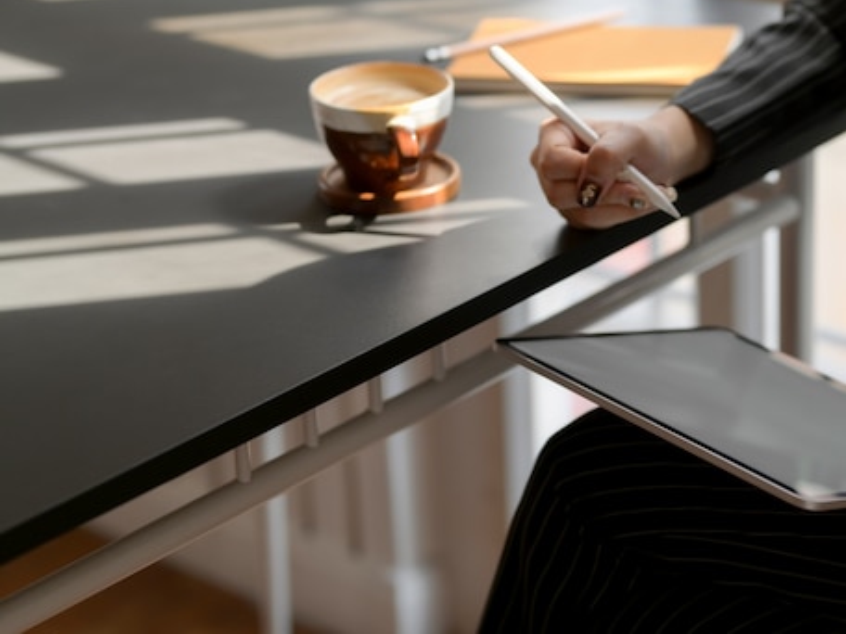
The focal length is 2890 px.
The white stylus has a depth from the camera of 6ft.
